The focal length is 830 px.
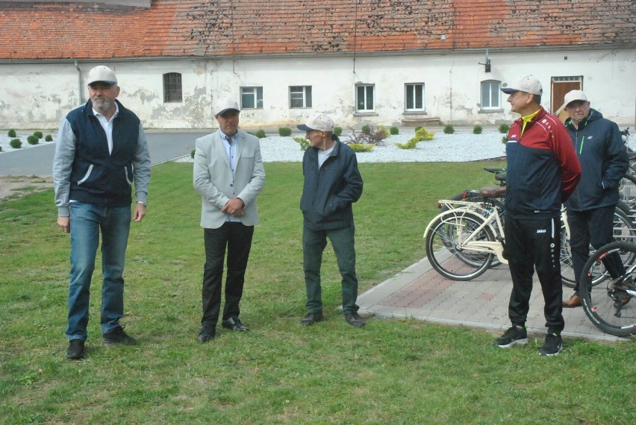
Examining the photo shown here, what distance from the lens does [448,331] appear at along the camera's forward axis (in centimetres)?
650

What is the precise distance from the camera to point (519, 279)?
241 inches

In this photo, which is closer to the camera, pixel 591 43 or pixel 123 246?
pixel 123 246

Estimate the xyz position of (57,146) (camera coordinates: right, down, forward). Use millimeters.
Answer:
(-1878, -477, 5984)

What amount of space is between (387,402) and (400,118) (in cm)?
3533

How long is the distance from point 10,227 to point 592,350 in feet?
30.8

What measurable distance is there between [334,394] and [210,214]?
210 cm

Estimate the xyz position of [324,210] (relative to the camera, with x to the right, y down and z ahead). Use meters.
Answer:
(0.05, -0.02, 6.82)

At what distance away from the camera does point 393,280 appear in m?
8.49

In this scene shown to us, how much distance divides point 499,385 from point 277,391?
1.40m

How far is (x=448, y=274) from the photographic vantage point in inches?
337

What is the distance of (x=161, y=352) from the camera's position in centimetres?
608

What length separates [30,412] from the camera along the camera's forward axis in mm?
4855

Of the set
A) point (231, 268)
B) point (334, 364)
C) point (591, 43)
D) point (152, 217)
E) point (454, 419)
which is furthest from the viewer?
point (591, 43)

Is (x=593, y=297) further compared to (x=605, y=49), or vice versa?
(x=605, y=49)

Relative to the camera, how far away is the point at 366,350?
238 inches

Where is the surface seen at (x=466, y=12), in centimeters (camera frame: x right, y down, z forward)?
(703, -946, 3912)

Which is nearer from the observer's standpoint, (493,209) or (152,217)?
(493,209)

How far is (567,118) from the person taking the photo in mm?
7129

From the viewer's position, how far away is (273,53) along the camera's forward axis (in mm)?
39156

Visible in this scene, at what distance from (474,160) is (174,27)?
2433 cm

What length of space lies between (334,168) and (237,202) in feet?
2.90

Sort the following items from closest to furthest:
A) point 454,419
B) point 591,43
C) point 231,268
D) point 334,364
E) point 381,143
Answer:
point 454,419
point 334,364
point 231,268
point 381,143
point 591,43
